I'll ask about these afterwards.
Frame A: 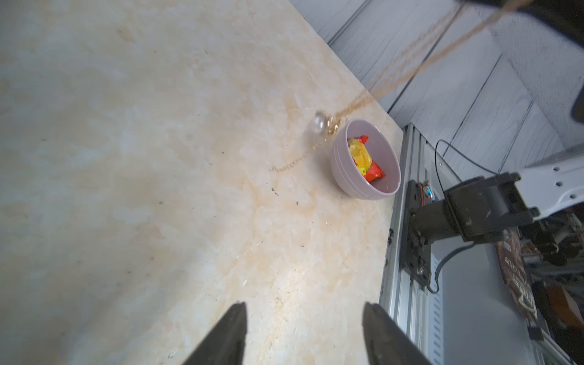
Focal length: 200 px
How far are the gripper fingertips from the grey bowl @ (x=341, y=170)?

20.1cm.

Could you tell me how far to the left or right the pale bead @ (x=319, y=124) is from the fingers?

3.5cm right.

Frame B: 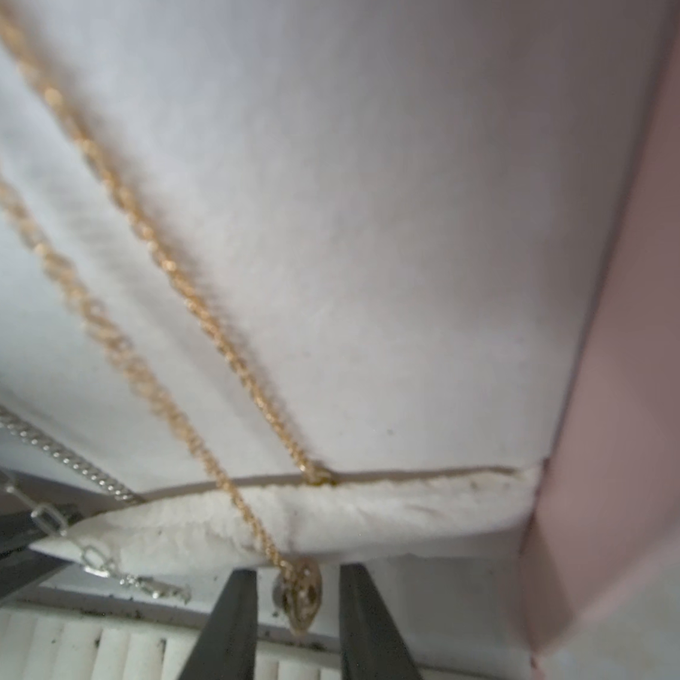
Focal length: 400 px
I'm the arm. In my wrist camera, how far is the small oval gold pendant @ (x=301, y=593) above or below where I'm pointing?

0.3cm down.

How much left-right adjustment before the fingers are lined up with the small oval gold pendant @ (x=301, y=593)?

0.1cm right.

